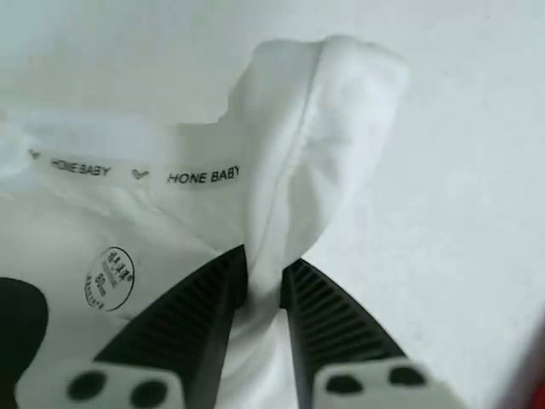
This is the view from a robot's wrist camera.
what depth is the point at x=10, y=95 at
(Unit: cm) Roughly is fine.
23 centimeters
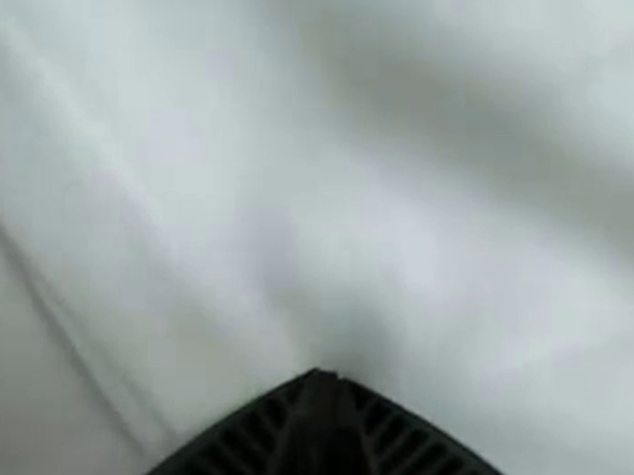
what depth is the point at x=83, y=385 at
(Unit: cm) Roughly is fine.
13 centimeters
